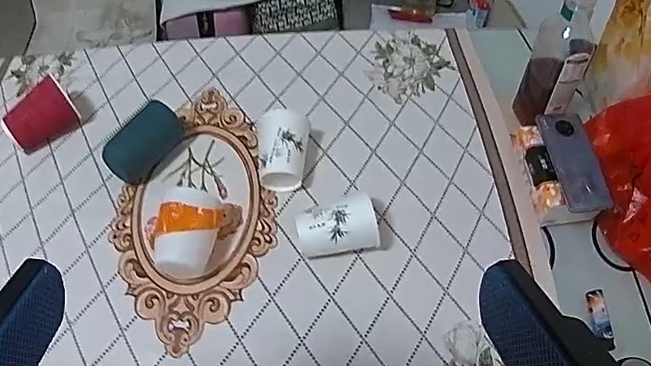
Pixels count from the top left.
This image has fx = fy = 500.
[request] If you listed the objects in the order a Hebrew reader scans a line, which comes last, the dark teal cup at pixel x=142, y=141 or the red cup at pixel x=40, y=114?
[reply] the red cup
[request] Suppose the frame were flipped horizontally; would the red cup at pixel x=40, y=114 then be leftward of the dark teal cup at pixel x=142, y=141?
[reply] no
